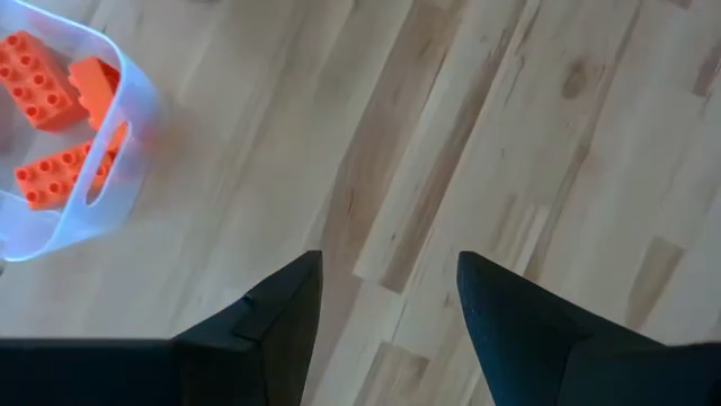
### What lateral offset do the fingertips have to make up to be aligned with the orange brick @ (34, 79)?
238 millimeters to the left, approximately.

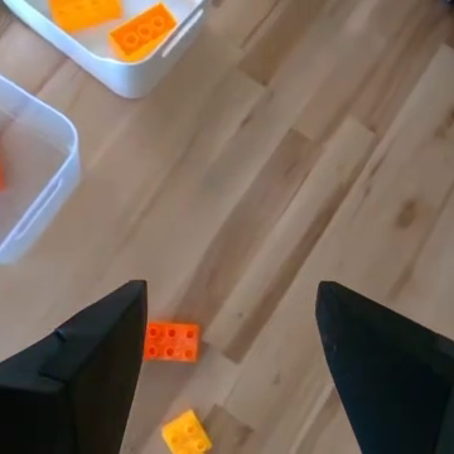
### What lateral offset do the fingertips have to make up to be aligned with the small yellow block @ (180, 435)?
29 millimeters to the left, approximately.

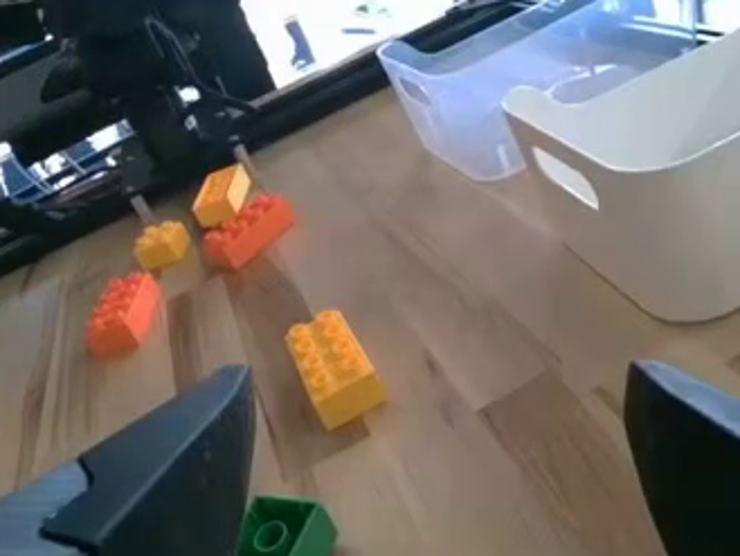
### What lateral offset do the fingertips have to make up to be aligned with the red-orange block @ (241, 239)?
110 millimeters to the left, approximately.

